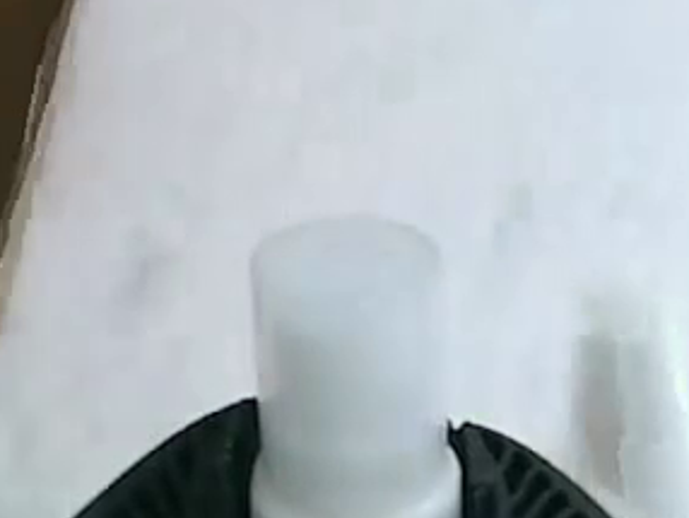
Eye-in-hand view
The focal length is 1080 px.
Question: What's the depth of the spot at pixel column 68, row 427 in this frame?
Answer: 22.2 cm

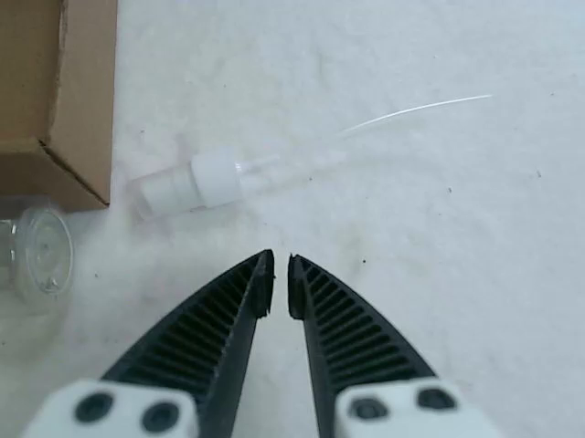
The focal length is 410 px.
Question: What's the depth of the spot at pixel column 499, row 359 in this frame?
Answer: 17.2 cm

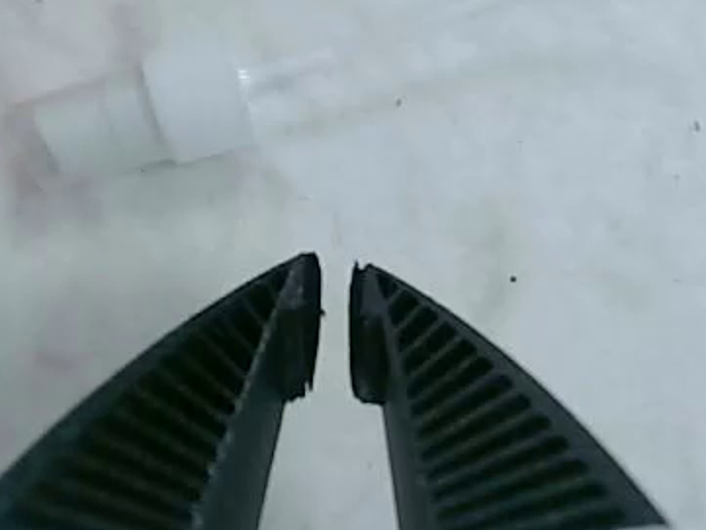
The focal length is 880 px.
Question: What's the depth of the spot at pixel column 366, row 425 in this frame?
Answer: 19.4 cm

